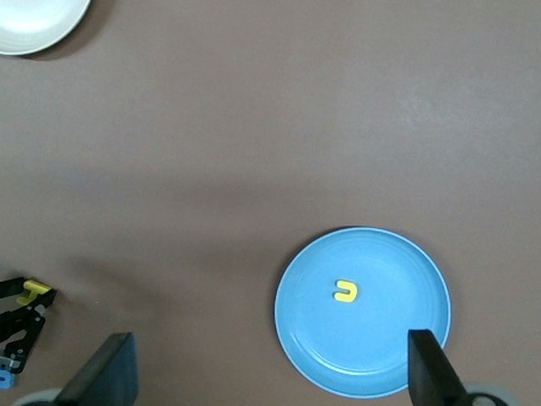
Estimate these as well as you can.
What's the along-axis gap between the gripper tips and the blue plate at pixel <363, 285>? 14.3 in
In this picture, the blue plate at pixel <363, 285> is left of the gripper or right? Right
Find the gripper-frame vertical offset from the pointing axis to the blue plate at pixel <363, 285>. 4.7 in down
